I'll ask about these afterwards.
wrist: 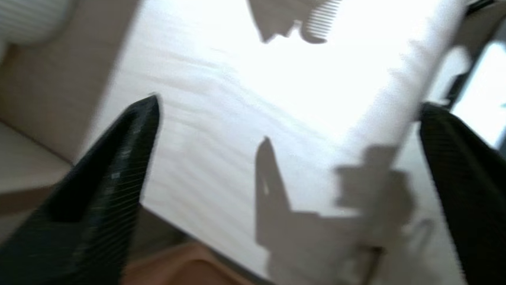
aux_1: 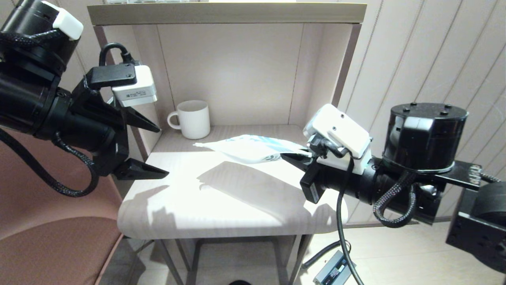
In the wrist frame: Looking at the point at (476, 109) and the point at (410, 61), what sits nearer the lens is the point at (410, 61).
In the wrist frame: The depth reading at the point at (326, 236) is 25.7 centimetres.
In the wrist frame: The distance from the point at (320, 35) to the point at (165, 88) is 11.9 centimetres.
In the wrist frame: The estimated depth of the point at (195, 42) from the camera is 27.7 centimetres.
